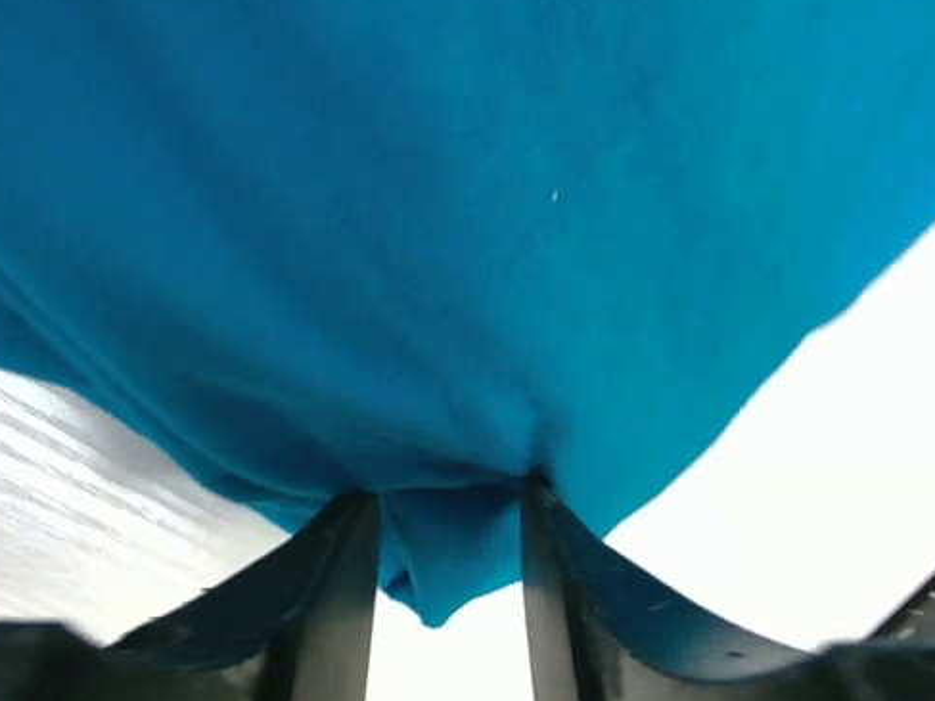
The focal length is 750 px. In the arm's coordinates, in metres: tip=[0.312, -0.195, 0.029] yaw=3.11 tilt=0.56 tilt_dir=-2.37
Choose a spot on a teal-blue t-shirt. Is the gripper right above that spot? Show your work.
Teal-blue t-shirt: pixel (422, 225)
Where the gripper would land: (447, 499)
Offset right in the picture ≈ -0.005 m
Offset up in the picture ≈ 0.056 m
Picture right, in the arm's axes = (cos(yaw), sin(yaw)) = (cos(3.11), sin(3.11)) = (-1.000, 0.032)
Picture up, in the arm's axes = (-sin(yaw), cos(yaw)) = (-0.032, -1.000)
Move = offset right * picture right + offset up * picture up = -0.005 * (-1.000, 0.032) + 0.056 * (-0.032, -1.000) = (0.003, -0.056) m
Target = tip + move = (0.312, -0.195) + (0.003, -0.056) = (0.315, -0.251) m
Length of the move = sqrt(0.003^2 + (-0.056)^2) = 0.056 m
Lined up (within 0.02 m)? 0.056 >= 0.02, so no
